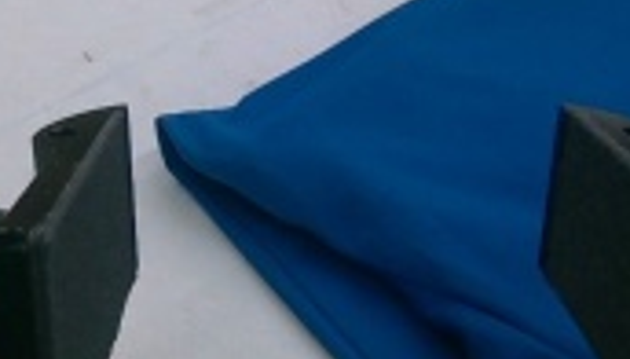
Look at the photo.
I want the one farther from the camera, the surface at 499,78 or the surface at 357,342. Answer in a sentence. Looking at the surface at 499,78 and the surface at 357,342, the one further back is the surface at 499,78.
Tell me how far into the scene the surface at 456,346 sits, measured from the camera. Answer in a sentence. The distance between the lens and the surface at 456,346 is 17.4 cm.
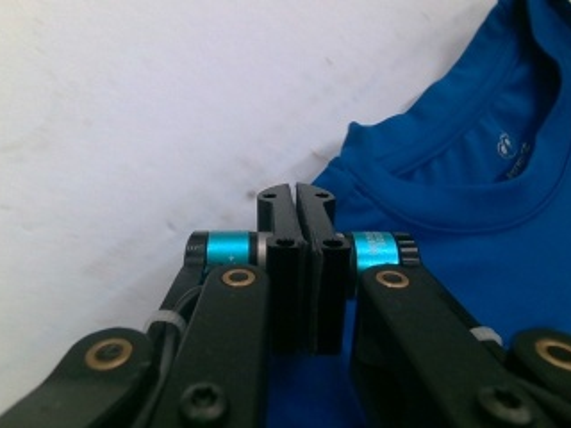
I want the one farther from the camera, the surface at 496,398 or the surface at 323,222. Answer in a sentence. Looking at the surface at 496,398 and the surface at 323,222, the one further back is the surface at 323,222.
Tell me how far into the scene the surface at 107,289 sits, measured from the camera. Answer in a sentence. The distance between the lens and the surface at 107,289 is 10.9 cm.
